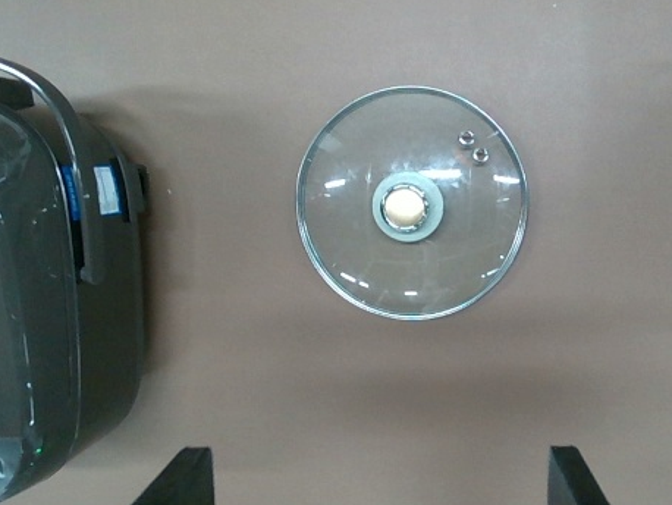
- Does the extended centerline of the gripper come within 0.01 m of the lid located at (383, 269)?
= No
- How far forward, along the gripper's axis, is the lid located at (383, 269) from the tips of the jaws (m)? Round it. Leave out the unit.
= 0.44
